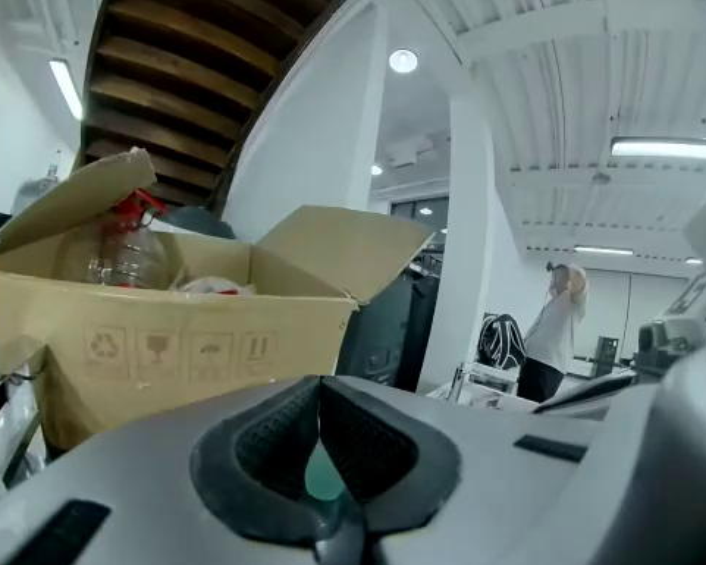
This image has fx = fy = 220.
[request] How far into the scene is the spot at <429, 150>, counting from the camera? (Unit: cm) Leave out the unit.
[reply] 555.8
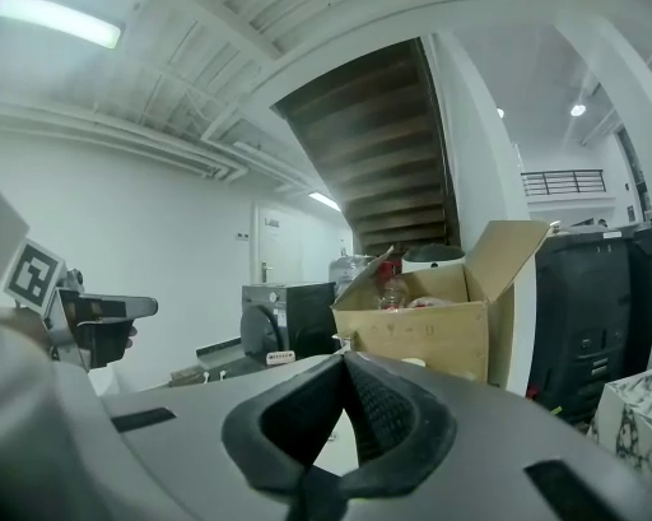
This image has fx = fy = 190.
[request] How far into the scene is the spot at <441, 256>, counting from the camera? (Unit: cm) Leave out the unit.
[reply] 128.0
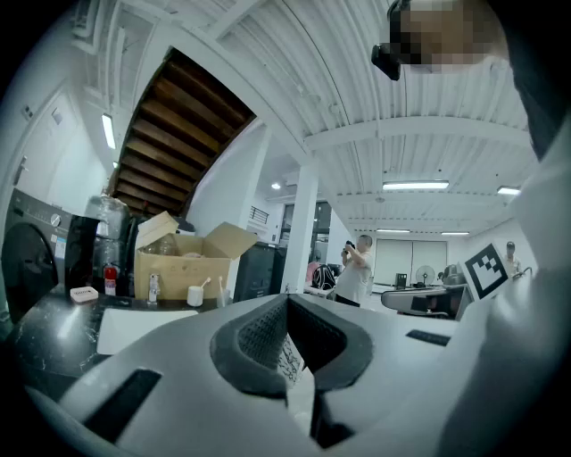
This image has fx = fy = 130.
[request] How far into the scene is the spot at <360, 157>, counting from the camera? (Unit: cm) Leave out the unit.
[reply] 191.7
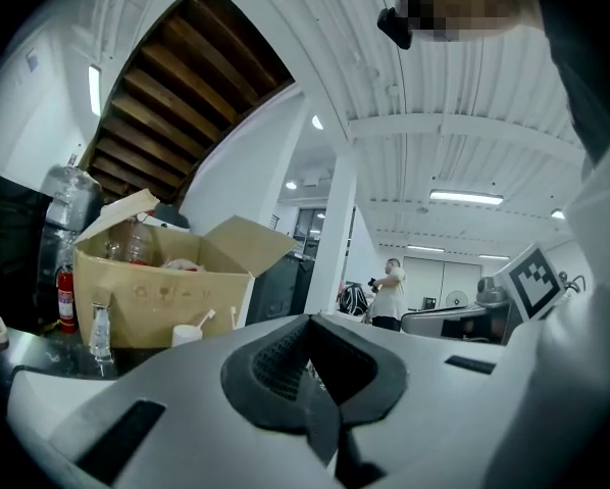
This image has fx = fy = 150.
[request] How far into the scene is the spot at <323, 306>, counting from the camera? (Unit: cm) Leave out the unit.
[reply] 142.4
